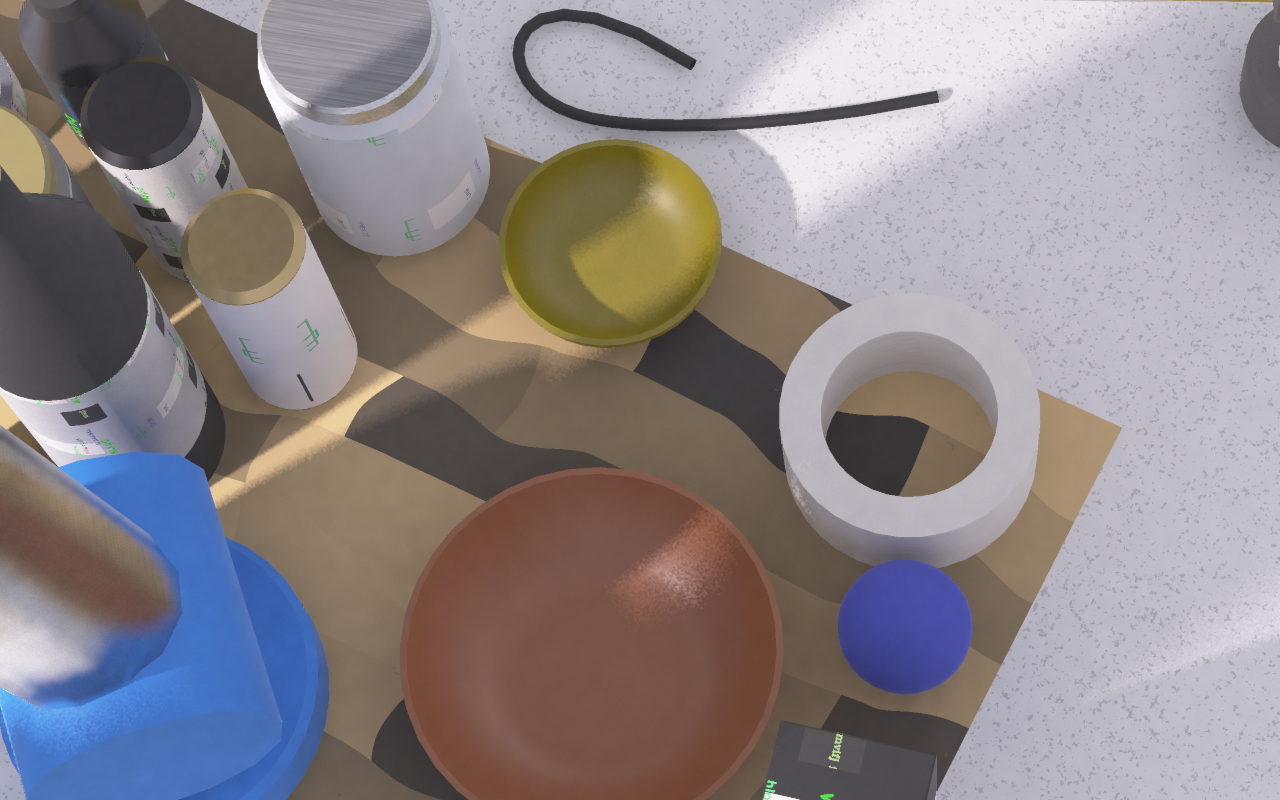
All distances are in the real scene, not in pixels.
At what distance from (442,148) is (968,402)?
25.9cm

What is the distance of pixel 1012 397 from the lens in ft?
4.375

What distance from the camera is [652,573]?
4.473 ft

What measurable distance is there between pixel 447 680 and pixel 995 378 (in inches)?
10.62

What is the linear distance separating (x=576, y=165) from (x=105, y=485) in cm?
29.1

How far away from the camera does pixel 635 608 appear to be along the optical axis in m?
1.361

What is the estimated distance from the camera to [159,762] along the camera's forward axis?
49.30 inches

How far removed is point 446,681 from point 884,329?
0.243 metres

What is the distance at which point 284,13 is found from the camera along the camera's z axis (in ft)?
4.312

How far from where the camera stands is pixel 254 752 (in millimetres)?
1282

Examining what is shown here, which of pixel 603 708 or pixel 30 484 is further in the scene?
pixel 603 708

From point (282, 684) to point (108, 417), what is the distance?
0.139m

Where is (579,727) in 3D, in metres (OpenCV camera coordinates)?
(-0.026, 0.142, 1.345)

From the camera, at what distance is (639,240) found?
4.669 ft

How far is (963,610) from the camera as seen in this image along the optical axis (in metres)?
1.308

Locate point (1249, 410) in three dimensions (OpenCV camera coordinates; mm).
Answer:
(269, 5, 1373)

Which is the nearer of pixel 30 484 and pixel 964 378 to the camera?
pixel 30 484

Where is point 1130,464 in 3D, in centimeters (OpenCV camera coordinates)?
(21.6, 2.8, 136.9)

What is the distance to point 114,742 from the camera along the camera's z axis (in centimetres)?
121.2

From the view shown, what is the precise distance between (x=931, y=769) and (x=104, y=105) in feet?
1.496

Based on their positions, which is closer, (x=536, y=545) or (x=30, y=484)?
(x=30, y=484)
